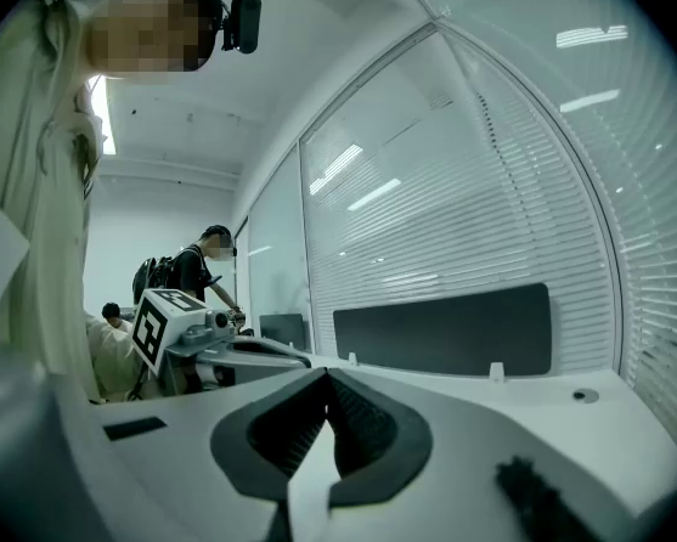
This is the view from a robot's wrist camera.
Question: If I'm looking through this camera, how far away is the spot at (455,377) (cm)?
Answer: About 46.8 centimeters.

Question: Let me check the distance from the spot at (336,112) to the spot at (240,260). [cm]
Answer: About 246.0 centimeters.

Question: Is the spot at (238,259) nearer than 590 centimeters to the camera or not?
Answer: Yes.

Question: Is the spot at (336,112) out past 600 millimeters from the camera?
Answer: Yes.

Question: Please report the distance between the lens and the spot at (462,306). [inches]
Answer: About 18.7 inches.

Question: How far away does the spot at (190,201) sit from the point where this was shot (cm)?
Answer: About 286.2 centimeters.

